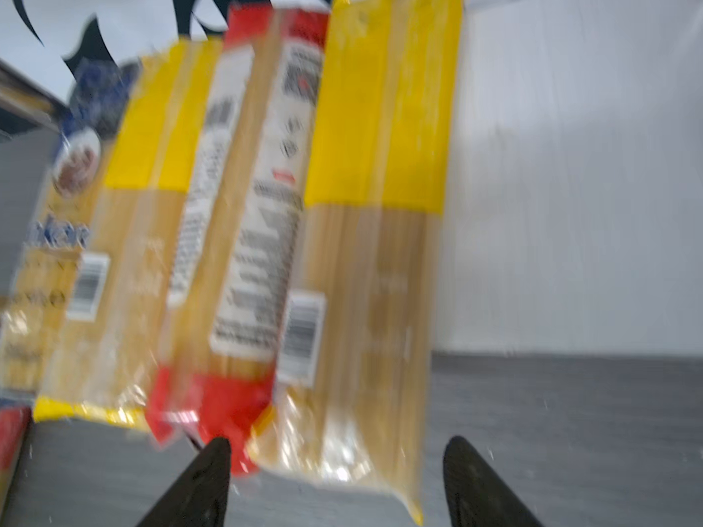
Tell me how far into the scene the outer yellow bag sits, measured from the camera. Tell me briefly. Looks like 0.162 metres.
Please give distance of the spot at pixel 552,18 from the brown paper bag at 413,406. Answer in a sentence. This image doesn't seem to have a brown paper bag in it.
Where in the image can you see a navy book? I can't answer that: there isn't a navy book in the photo.
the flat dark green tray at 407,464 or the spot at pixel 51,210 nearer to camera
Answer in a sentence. I can't find the flat dark green tray in this picture.
